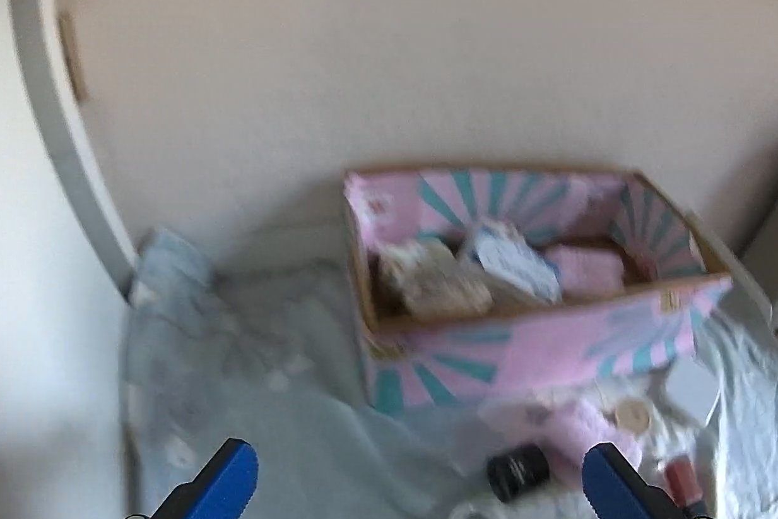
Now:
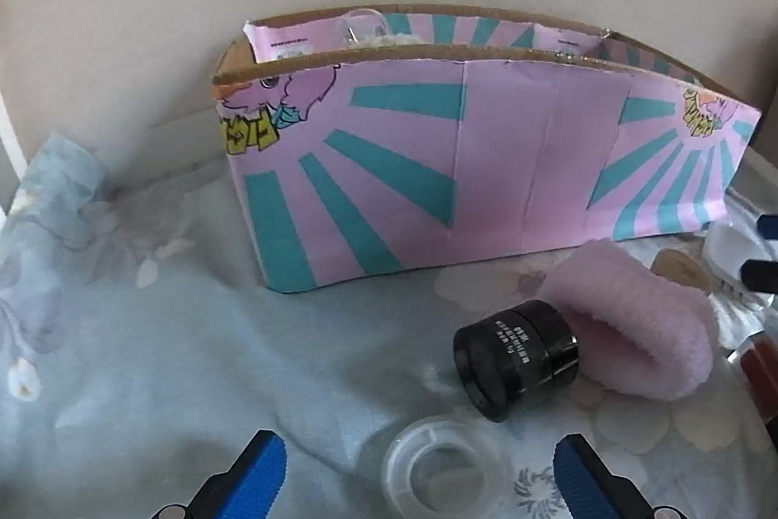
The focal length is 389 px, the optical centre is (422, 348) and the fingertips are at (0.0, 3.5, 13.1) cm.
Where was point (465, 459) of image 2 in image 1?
out of view
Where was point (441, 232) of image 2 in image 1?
[486, 388]
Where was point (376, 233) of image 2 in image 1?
[447, 390]
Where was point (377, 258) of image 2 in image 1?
[445, 399]
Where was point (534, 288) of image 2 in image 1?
[536, 417]
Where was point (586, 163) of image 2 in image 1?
[582, 345]
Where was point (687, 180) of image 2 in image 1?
[660, 336]
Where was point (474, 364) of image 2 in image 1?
[497, 477]
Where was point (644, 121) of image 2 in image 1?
[628, 317]
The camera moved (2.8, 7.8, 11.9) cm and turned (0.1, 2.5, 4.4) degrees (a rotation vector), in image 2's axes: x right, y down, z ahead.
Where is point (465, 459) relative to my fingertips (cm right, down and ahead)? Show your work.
Match in image 1: out of view, so can't triangulate
Depth by eye ≈ 13.1 cm
Right of the camera = (x - centre x) × depth / focal length = (465 - 422) × 13.1 / 389 = 1.4 cm
Down from the camera = (y - centre y) × depth / focal length = (459 - 348) × 13.1 / 389 = 3.7 cm
Offset = (right, down, depth) - fingertips = (1.4, 3.7, 13.1) - (0.0, 3.5, 13.1) = (1.4, 0.2, 0.0) cm
Would closing now pinch that exact spot? yes
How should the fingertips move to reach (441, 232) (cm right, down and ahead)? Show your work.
Match in image 1: (486, 388)
Lens distortion: small
With the camera's turn undone = (486, 388) rotated by (-0.1, -2.5, -4.4) degrees = (472, 384)
Shift in y = 384 - 232 = 152 px
Pixels from centre = 384 - 348 = 36 px
Depth = (focal length × move down - pixels from centre × move ahead) / shift = (389 × 7.8 - 36 × 11.9) / 152 = (3034.2 - 428.4) / 152 = 2605.8 / 152 = 17.1 cm
Right of the camera ≈ 0.9 cm
Down from the camera ≈ -5.3 cm
Offset = (right, down, depth) - fingertips = (0.9, -5.3, 17.1) - (0.0, 3.5, 13.1) = (0.9, -8.8, 4.0) cm
Would closing now pinch that exact spot? no
